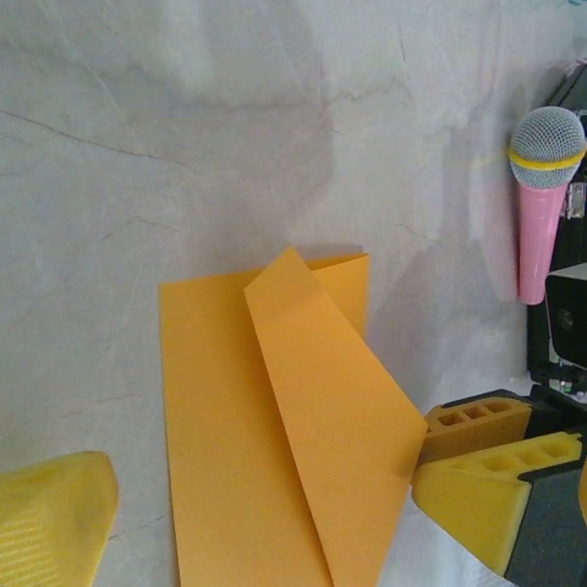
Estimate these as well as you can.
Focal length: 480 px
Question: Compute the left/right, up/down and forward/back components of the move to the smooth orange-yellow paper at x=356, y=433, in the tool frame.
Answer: Right by 0.2 inches / down by 1.7 inches / forward by 2.4 inches.

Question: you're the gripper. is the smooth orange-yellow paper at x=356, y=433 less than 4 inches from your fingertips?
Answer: Yes.

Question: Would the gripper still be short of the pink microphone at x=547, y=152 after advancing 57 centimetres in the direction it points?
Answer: No.

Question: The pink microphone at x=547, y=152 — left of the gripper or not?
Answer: No.

